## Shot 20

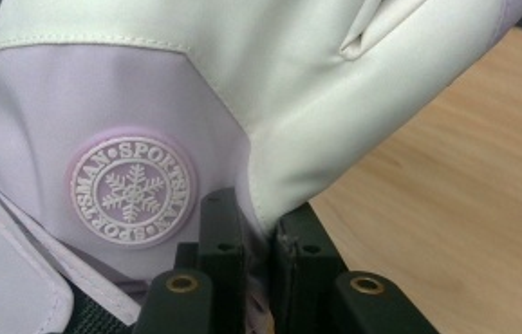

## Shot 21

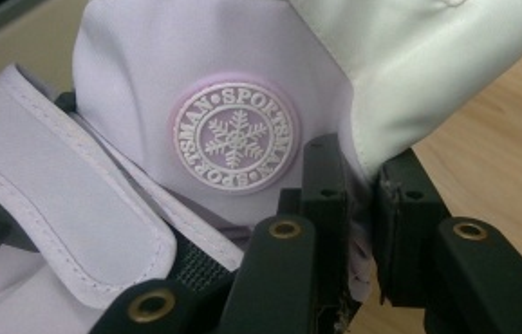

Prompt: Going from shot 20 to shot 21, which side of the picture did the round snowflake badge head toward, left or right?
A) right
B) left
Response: A

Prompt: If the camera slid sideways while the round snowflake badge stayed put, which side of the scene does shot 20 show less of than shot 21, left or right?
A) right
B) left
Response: B

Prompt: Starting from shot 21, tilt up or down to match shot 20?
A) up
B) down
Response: A

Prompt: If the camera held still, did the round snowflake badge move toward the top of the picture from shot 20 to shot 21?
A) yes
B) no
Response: A

